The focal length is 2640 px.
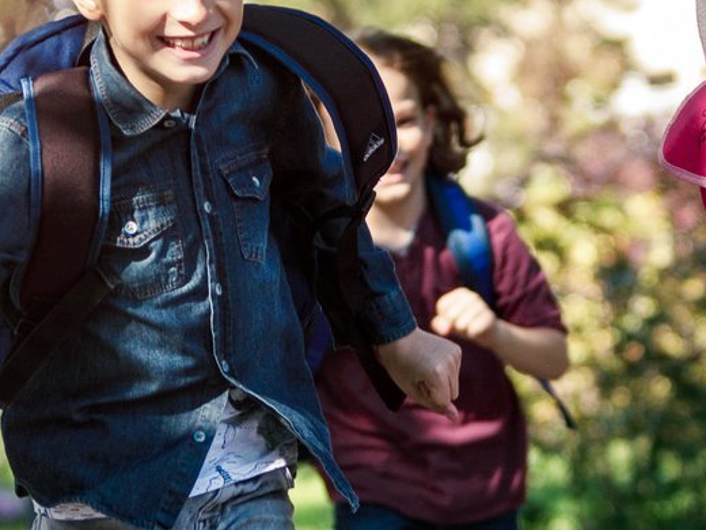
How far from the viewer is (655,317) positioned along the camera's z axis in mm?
11029

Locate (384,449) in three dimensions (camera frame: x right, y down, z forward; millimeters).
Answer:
(68, 393, 5655)

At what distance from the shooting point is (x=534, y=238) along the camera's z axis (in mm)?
11268

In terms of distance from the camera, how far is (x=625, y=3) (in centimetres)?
3466

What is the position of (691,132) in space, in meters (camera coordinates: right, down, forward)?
(0.57, -0.22, 4.43)

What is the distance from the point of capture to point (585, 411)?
38.7 feet

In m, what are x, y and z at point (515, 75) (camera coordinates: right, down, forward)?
(2.02, -2.37, 33.04)

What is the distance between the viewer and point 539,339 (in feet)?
18.8

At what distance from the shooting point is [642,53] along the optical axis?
3844cm

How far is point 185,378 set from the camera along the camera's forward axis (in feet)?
12.9

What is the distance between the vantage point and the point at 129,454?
153 inches

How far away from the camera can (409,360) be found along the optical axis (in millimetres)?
4163
